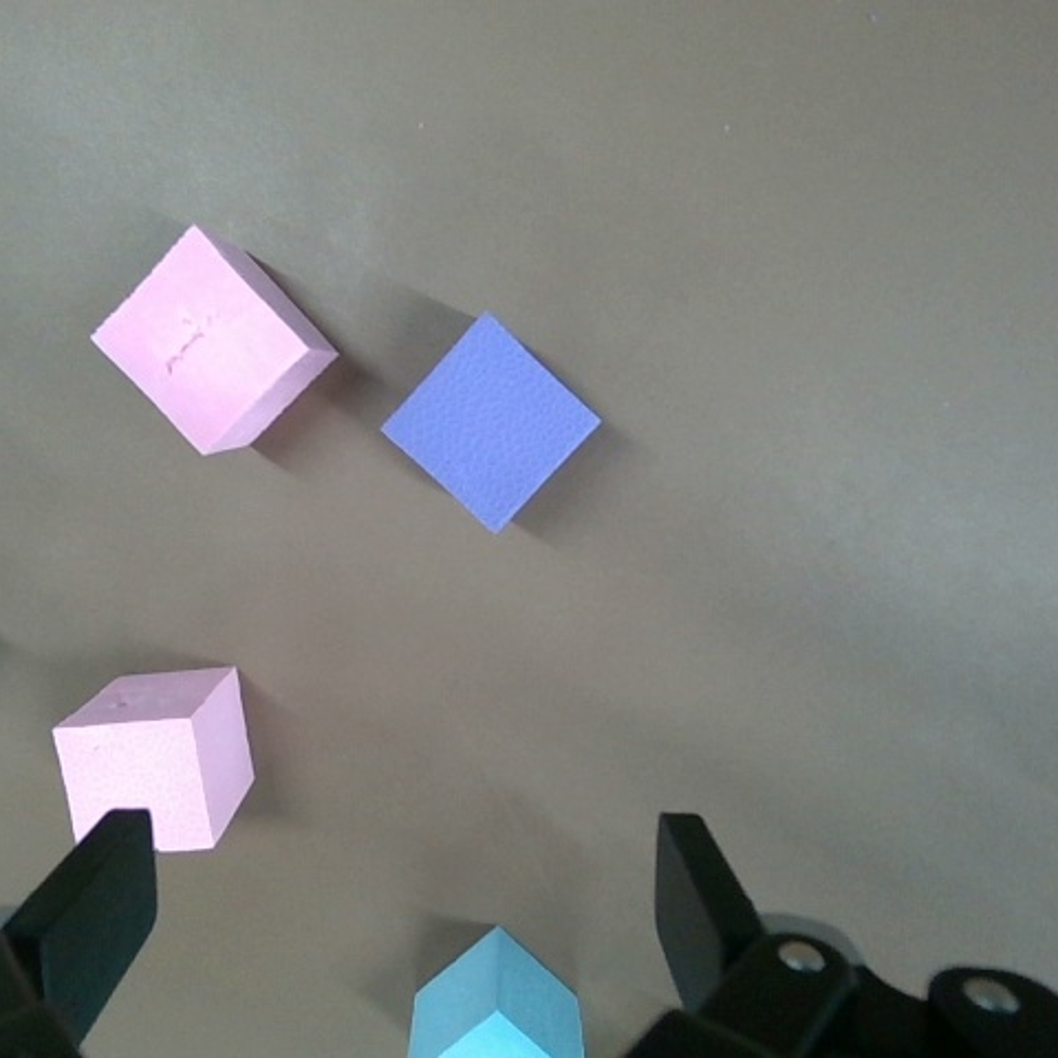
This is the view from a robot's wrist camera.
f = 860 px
Q1. ok so the light blue block located at (499,1006) and the purple block located at (490,419), which one is further away from the camera in this shot
A1. The light blue block is the farther one.

Q2. need width of the purple block located at (490,419)
A rough figure will do.
A2. Probably around 60mm.

Q3. Between the purple block located at (490,419) and the light blue block located at (499,1006), how far is it? A rough figure will do.
A3. It's about 261mm.

